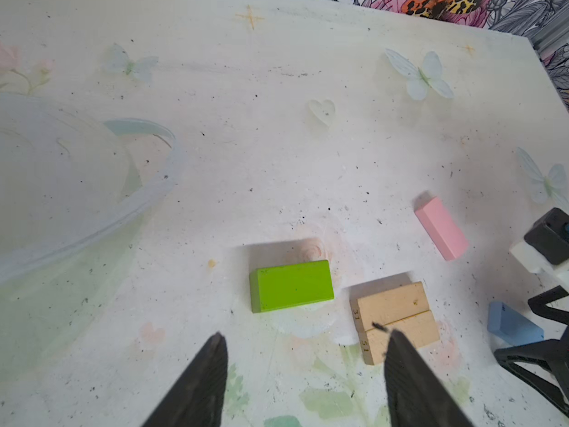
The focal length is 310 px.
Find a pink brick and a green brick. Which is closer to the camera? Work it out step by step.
Pink brick: at (448, 237), depth ≈ 33.0 cm
Green brick: at (284, 287), depth ≈ 23.3 cm
Depths: 23.3 < 33.0
Closer to the camera: green brick
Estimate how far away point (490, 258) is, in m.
0.363
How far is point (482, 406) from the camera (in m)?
0.288
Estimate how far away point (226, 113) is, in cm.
30.5
